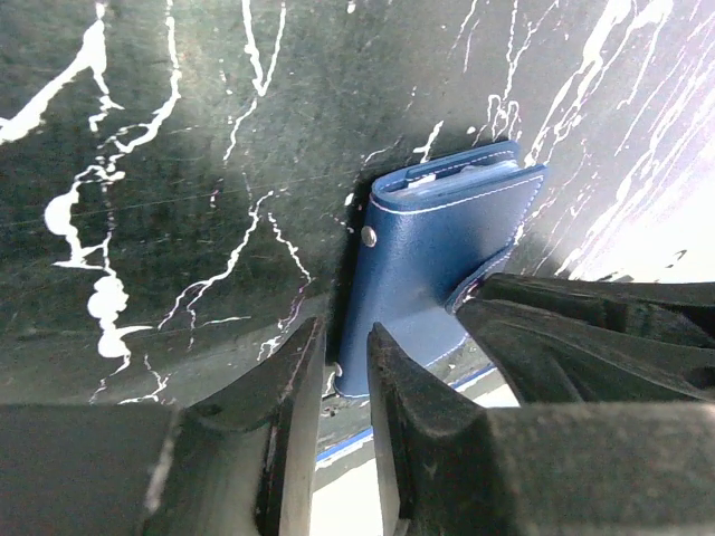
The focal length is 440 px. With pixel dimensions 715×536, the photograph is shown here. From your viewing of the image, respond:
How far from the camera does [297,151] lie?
0.11 m

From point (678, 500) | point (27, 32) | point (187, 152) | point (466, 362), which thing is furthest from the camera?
point (466, 362)

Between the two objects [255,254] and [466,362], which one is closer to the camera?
[255,254]

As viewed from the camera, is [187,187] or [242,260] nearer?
[187,187]

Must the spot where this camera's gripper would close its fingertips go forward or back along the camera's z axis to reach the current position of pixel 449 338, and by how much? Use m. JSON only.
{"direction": "forward", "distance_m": 0.057}

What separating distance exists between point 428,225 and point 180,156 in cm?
7.6

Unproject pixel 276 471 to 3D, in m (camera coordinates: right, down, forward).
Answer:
(-0.010, 0.028, 0.061)

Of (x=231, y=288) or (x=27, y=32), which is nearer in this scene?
(x=27, y=32)

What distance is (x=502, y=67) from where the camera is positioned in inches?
5.34

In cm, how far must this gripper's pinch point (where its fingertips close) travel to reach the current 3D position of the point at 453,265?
4.7

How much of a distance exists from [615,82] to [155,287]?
0.20 metres

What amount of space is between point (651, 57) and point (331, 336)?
0.612 feet

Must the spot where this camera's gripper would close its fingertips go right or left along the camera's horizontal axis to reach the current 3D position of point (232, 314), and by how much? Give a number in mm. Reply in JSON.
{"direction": "left", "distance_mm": 34}

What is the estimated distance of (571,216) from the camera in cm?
26.1

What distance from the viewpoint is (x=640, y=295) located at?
0.15 m

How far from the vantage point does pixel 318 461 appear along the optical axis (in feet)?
0.89

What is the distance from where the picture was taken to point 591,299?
15.4 centimetres

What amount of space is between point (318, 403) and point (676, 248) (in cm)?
65.3

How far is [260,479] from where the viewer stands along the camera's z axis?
5.5 cm

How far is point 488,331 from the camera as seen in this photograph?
0.16m

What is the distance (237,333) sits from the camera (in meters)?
0.14

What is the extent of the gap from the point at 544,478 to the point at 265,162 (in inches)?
3.63

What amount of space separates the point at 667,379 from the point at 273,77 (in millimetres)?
124

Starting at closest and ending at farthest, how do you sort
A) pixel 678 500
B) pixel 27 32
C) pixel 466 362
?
1. pixel 678 500
2. pixel 27 32
3. pixel 466 362

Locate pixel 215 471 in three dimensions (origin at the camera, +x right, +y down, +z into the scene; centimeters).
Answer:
(-1.4, 2.1, 4.5)

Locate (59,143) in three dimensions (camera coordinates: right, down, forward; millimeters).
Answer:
(-52, -23, 77)

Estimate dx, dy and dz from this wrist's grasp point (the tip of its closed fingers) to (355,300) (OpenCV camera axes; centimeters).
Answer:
(0.4, -0.8, 0.8)
